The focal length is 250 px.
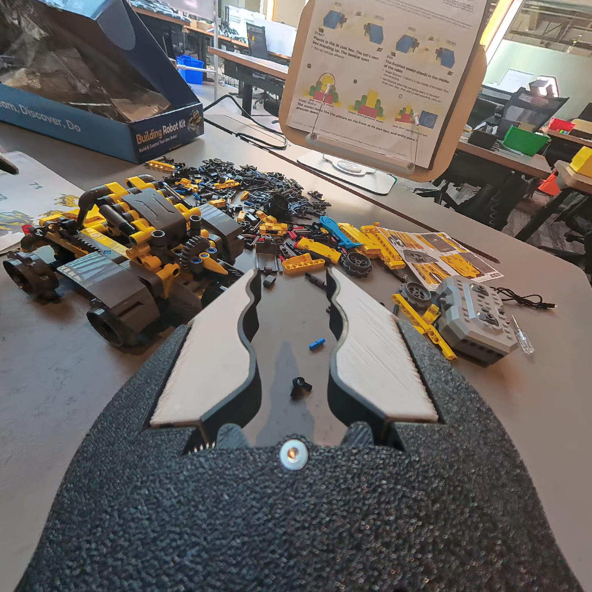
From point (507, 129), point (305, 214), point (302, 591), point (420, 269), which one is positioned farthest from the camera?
point (507, 129)

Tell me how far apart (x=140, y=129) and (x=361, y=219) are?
0.371 metres

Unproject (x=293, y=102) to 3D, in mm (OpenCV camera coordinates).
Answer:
(-4, -358, 459)

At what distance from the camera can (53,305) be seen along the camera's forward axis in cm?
19.6

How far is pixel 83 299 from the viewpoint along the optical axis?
205mm

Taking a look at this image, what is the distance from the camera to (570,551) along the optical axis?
0.506ft

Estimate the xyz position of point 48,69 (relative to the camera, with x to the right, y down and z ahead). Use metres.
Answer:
(-0.367, -0.336, 0.369)

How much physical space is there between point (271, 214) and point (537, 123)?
264.0 cm

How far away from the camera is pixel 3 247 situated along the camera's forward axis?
0.222 m

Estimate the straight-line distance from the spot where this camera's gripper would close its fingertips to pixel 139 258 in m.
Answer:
0.105

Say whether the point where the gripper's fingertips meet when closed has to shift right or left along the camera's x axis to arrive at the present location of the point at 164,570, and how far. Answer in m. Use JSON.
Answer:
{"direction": "left", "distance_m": 0.019}

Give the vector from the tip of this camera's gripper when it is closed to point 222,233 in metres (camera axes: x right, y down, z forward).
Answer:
(-0.064, -0.040, 0.064)

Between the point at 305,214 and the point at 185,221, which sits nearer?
the point at 185,221

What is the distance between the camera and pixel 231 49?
412.6cm

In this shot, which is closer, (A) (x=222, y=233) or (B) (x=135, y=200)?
(B) (x=135, y=200)

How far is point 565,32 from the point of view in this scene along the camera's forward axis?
3964mm

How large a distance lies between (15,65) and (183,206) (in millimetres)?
470

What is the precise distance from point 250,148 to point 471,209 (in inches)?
72.38

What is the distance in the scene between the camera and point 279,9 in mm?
4709

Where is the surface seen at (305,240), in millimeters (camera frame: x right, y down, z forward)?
(13, -74, 330)

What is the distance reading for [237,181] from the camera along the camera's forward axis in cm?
41.1

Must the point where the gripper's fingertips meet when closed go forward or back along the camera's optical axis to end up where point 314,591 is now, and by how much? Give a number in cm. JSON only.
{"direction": "back", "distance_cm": 11.7}

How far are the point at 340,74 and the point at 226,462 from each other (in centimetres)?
59.5

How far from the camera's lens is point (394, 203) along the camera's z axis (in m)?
0.525

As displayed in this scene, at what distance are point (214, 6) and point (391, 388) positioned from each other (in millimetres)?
3873

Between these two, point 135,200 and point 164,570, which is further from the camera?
point 135,200

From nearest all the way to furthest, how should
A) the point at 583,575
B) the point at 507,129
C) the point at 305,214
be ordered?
the point at 583,575 < the point at 305,214 < the point at 507,129
